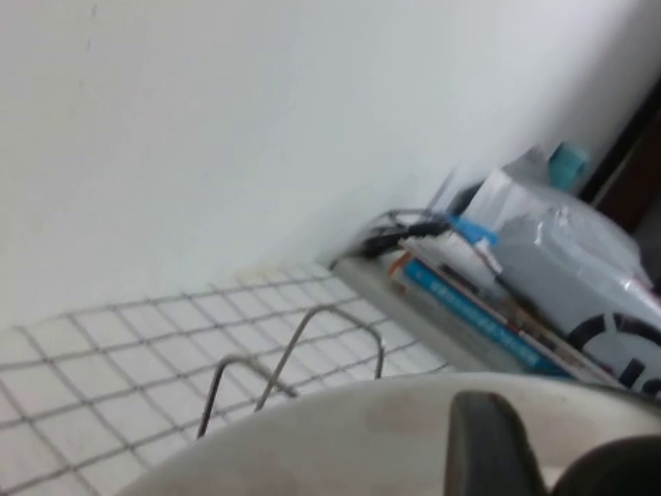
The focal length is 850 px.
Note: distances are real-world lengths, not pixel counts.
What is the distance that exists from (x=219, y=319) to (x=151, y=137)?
0.768 feet

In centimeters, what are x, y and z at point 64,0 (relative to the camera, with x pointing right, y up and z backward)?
(-12.8, 11.9, -40.5)

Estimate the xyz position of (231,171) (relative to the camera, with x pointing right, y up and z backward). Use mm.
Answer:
(-75, 59, -644)

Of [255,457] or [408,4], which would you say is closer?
[255,457]

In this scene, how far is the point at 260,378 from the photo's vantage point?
0.702 meters

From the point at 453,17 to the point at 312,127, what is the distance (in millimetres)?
201

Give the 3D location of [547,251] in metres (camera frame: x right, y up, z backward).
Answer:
(0.244, -0.004, -0.970)

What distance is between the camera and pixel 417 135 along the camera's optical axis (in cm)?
93.5

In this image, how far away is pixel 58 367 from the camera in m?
0.542

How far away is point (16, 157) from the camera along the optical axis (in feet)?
1.461

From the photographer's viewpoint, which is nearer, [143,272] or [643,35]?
[143,272]

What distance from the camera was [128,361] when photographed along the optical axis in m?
0.592

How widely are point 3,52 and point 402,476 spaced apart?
12.69 inches

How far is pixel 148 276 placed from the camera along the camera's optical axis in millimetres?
644

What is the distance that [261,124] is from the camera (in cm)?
63.6

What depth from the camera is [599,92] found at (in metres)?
1.571

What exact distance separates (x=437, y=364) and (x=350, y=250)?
0.558 feet

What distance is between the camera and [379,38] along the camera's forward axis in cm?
70.8

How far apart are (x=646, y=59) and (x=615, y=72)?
0.200 metres

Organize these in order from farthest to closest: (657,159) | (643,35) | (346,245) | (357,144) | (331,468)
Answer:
(657,159), (643,35), (346,245), (357,144), (331,468)

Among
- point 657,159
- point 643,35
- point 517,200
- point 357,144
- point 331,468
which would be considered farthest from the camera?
point 657,159

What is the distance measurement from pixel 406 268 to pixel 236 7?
21.63 inches

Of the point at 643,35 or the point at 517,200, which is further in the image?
the point at 643,35
